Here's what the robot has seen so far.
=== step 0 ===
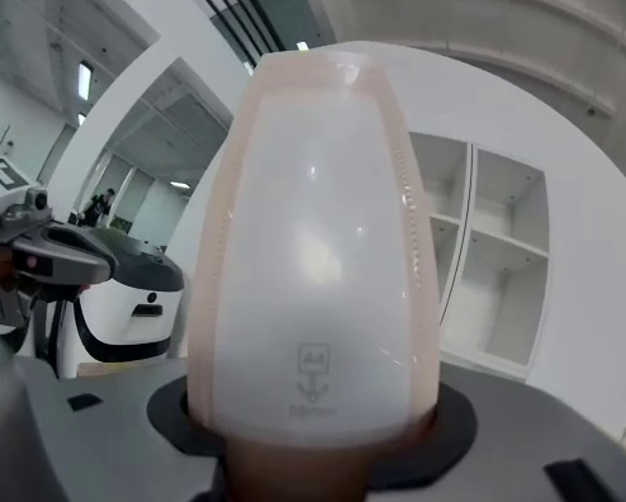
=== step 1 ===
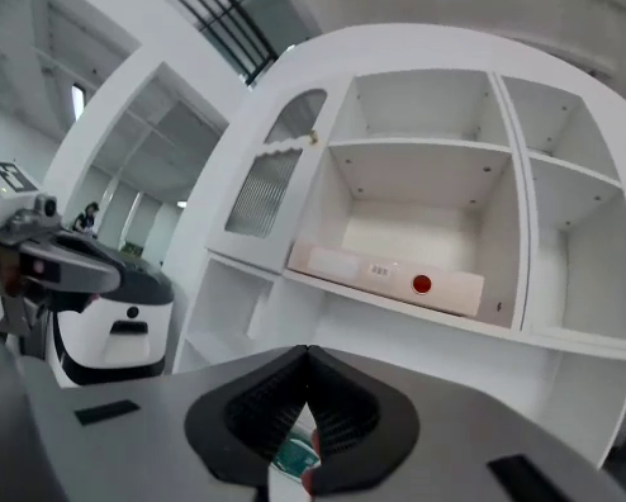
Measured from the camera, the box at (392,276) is 26.4 centimeters away.
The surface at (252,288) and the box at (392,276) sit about 52.0 centimeters from each other.
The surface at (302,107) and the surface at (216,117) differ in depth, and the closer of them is the surface at (302,107).
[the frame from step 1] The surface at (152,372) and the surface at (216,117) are 193.5 centimeters apart.
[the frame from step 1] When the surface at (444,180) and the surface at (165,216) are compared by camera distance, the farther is the surface at (165,216).
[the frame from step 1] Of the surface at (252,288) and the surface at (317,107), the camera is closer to the surface at (317,107).
